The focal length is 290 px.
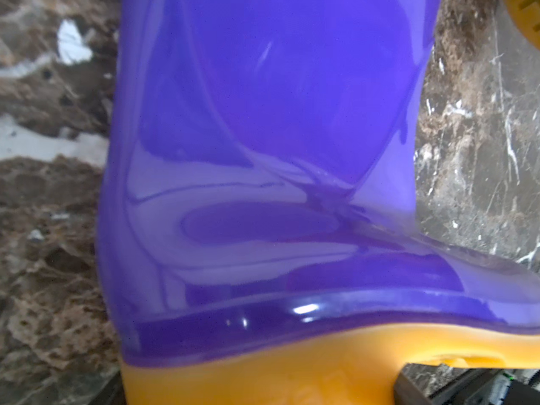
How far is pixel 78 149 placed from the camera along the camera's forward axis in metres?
0.082

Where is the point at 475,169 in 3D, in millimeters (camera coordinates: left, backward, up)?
(-171, -251, 25)

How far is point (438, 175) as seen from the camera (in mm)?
212

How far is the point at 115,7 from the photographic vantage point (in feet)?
0.278

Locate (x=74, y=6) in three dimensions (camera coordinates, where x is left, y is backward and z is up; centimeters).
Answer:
(5.4, -7.9, 5.1)

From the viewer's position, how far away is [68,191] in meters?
0.081

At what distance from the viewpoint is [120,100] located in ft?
0.284

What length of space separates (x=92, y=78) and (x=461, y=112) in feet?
0.786

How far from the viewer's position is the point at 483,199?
0.268 meters

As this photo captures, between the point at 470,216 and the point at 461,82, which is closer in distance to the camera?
the point at 461,82

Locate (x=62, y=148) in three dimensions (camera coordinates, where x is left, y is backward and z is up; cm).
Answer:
(6.0, -8.0, 1.5)

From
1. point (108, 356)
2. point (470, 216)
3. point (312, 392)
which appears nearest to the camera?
point (312, 392)

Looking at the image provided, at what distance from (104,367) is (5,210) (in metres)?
0.056

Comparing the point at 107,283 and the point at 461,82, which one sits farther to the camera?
the point at 461,82

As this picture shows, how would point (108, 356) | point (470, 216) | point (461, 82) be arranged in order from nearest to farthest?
point (108, 356) → point (461, 82) → point (470, 216)

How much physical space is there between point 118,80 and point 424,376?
29.4cm

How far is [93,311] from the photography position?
88 millimetres

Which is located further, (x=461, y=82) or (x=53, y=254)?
(x=461, y=82)

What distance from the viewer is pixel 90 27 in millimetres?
81

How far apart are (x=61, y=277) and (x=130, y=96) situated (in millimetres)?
56

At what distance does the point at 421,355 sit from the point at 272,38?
11.3 cm

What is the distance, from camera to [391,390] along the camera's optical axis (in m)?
0.077

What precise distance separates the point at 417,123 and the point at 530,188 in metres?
0.260
